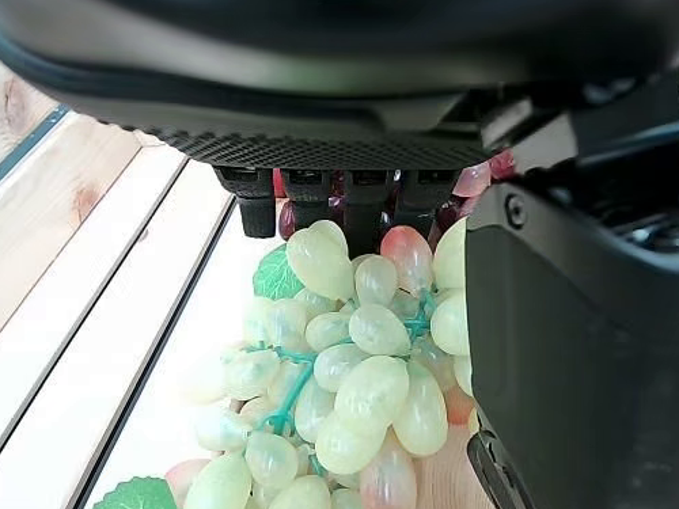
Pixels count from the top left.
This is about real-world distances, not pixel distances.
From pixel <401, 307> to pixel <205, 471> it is 9.0 centimetres.
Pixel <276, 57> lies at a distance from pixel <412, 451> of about 11.3 centimetres.
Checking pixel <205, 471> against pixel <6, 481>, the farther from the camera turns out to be pixel <6, 481>.
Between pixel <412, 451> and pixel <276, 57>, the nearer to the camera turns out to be pixel <276, 57>.
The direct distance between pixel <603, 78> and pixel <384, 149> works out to 3.2 centimetres.
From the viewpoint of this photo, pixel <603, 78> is 5.2 centimetres away.
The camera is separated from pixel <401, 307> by 14.7 centimetres.
